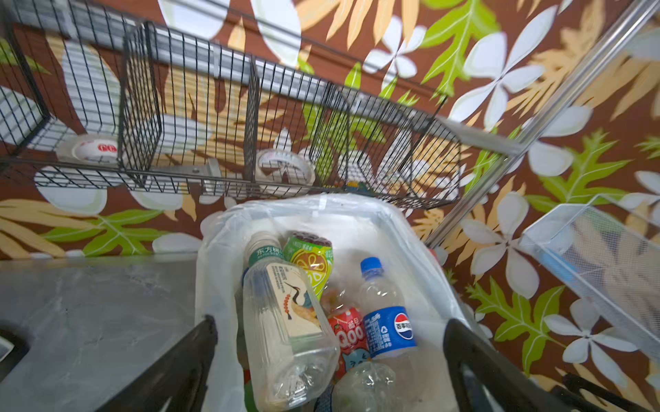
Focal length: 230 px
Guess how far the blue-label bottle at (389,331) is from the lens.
262 mm
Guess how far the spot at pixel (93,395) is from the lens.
317 mm
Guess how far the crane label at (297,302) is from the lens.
185 mm
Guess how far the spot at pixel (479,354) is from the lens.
74 mm
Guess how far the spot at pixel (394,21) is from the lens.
339 mm
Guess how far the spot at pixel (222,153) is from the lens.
400 mm
